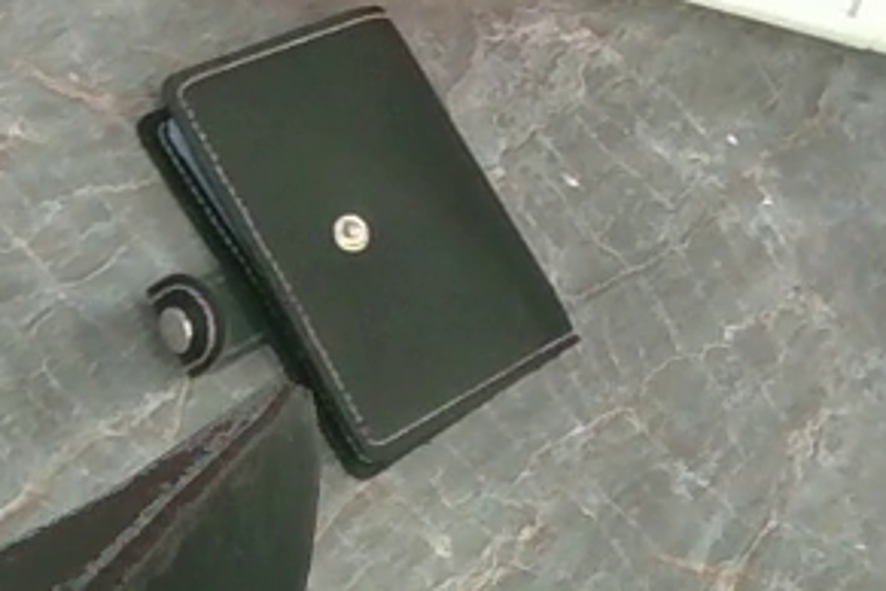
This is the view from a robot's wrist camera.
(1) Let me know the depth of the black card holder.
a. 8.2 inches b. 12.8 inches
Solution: b.
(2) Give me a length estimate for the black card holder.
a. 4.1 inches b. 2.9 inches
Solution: a.
